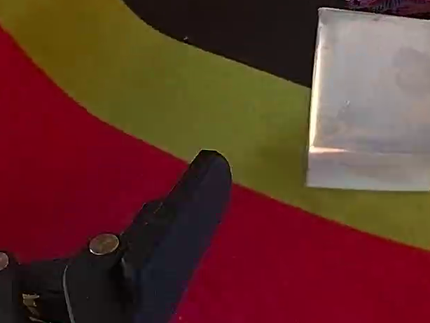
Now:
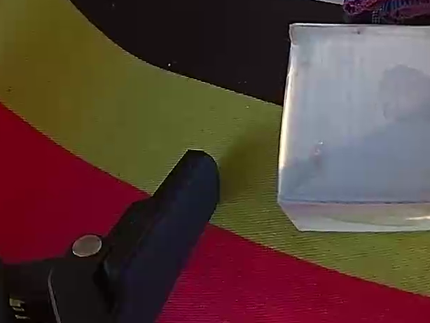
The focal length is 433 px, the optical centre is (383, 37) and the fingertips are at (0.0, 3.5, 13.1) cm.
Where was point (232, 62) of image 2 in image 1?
[244, 40]
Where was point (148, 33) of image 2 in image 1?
[168, 7]
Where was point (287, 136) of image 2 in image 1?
[318, 97]
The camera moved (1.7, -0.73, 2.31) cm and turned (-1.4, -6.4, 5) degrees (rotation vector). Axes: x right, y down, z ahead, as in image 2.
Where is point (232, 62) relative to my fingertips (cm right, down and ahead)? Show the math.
Match in image 1: (244, 40)
Lens distortion: small
Corrected for the turn = (244, 40) rotated by (1.4, 6.4, -5) degrees = (296, 39)
Parallax in x = 296 − 232 = 64 px
Pixels from centre = 296 − 383 = -87 px
Depth = (focal length × move right − pixels from centre × move ahead) / parallax = (433 × 1.7 − (-87) × 2.31) / 64 = (736.1 − (-200.97)) / 64 = 937.07 / 64 = 14.6 cm
Right of the camera ≈ -5.3 cm
Down from the camera ≈ 0.9 cm
From the fingertips = (right, down, depth) − fingertips = (-5.3, 0.9, 14.6) − (0.0, 3.5, 13.1) = (-5.3, -2.6, 1.5) cm
Between the fingers? no
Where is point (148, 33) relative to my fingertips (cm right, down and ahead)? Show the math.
Match in image 1: (168, 7)
Lens distortion: significant, but it mostly cancels in the depth
Corrected for the turn = (168, 7) rotated by (1.4, 6.4, -5) degrees = (223, 14)
Parallax in x = 223 − 148 = 75 px
Pixels from centre = 223 − 383 = -160 px
Depth = (focal length × move right − pixels from centre × move ahead) / parallax = (433 × 1.7 − (-160) × 2.31) / 75 = (736.1 − (-369.6)) / 75 = 1105.7 / 75 = 14.7 cm
Right of the camera ≈ -8.9 cm
Down from the camera ≈ -0.1 cm
From the fingertips = (right, down, depth) − fingertips = (-8.9, -0.1, 14.7) − (0.0, 3.5, 13.1) = (-8.9, -3.6, 1.6) cm
Between the fingers? no
